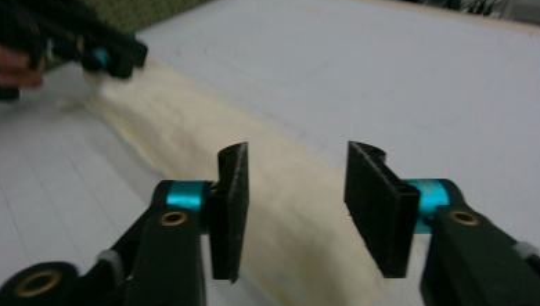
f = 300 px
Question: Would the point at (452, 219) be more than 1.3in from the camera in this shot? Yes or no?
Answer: Yes

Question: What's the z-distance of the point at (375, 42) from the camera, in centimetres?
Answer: 32.9cm

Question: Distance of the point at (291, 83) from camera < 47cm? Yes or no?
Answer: Yes

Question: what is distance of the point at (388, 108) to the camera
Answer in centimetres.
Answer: 24.6cm

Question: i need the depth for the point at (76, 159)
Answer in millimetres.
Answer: 240mm

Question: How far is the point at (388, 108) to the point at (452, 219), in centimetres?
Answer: 19.7cm

